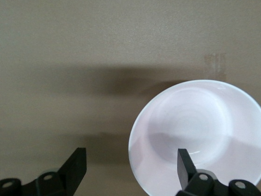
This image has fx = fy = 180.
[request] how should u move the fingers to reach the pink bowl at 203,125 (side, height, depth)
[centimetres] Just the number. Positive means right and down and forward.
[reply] [7.4, -1.8, 2.8]
